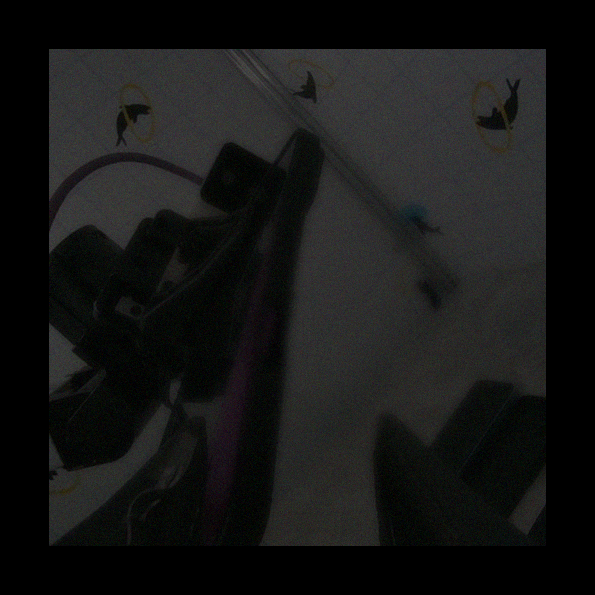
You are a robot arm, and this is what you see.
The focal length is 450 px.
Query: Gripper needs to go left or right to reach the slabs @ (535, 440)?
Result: right
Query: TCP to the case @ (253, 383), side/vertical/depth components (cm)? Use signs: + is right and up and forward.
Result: (-1.0, +0.1, +1.7)
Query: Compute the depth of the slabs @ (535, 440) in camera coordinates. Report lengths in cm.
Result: 43.4
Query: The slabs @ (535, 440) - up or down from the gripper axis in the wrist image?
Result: down
